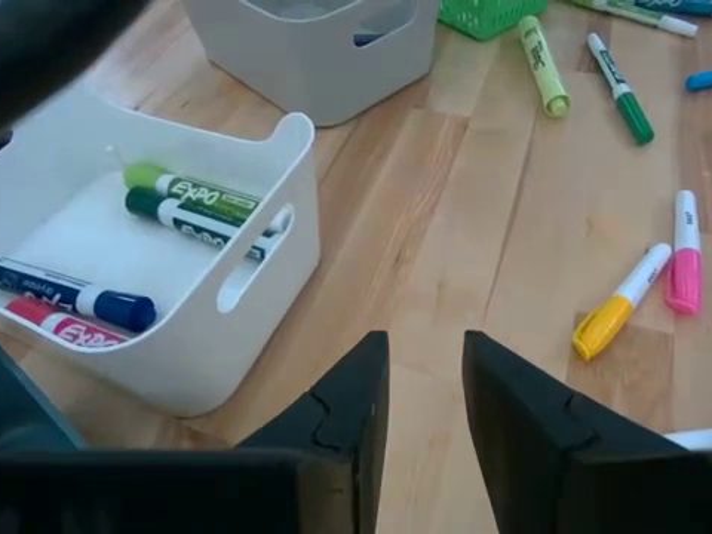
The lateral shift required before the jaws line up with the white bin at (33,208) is 8.9 in left.
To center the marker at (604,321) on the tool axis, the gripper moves 3.7 in right and 1.7 in down.
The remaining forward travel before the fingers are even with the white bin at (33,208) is 7.5 in.
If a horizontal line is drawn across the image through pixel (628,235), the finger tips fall below it.
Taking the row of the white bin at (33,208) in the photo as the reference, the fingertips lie below it.
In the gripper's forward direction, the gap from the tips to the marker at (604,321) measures 4.3 in.
